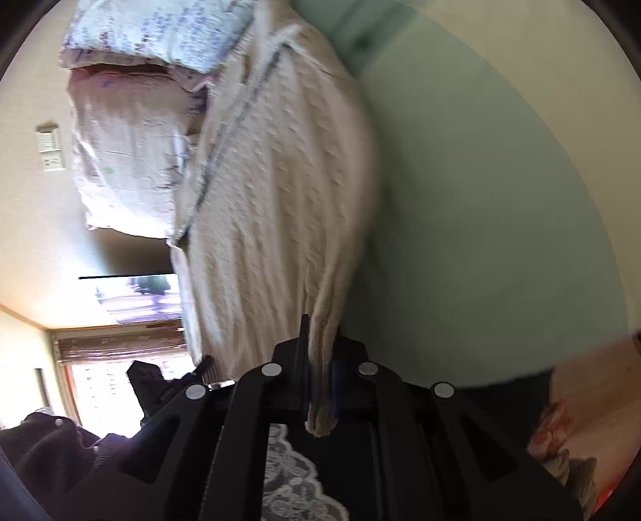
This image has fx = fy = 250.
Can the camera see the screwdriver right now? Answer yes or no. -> No
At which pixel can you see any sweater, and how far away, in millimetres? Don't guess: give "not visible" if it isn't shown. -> [281, 192], 182 millimetres
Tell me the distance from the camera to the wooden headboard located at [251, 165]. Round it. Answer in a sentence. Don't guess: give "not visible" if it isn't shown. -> not visible
